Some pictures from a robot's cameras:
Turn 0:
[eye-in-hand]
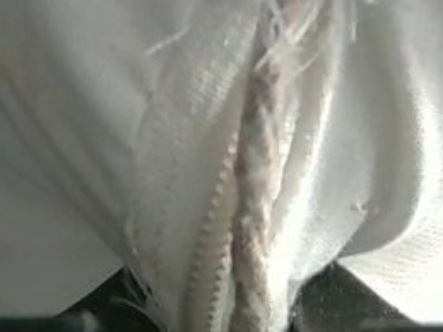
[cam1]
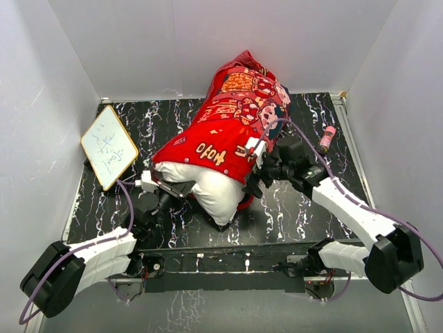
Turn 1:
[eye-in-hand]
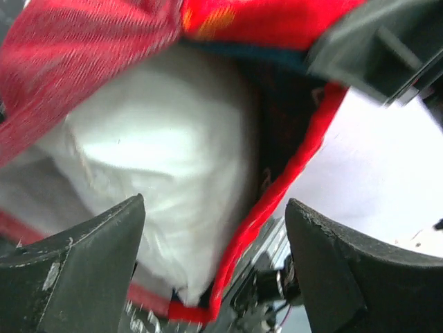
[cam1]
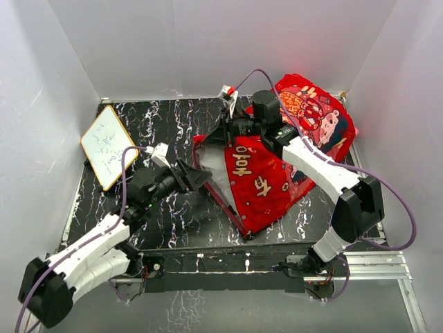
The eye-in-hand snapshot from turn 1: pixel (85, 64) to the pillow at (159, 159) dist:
8.2 cm
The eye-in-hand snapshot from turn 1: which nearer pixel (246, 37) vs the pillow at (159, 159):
pixel (246, 37)
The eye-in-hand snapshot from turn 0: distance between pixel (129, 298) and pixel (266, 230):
2.0 cm
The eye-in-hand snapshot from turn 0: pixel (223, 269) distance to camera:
8.2 cm
